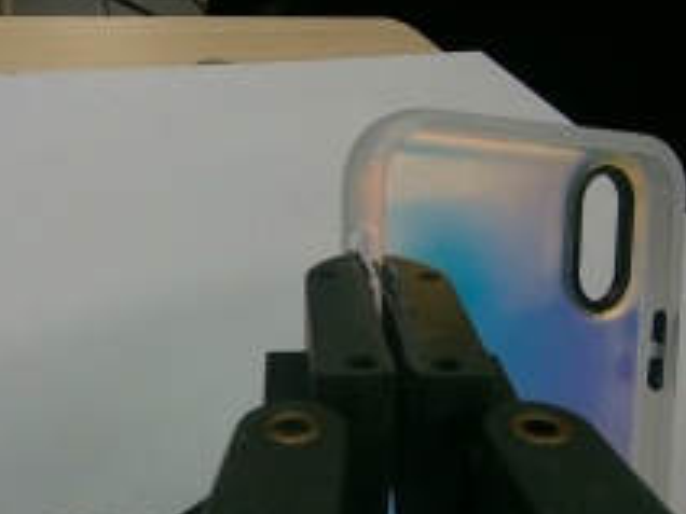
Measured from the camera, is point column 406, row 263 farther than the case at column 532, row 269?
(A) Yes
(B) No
B
